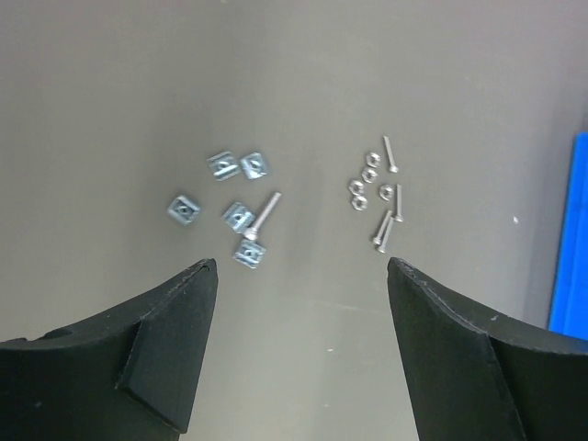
> In the image, which direction should the silvery screw @ (392, 169) be nudged to increase its distance from the longer screw @ (252, 231), left or right?
1) right
2) left
1
> Would shifting the silvery screw @ (392, 169) to the right, in the camera's view, reduce its clearance from the longer screw @ (252, 231)?
1) yes
2) no
2
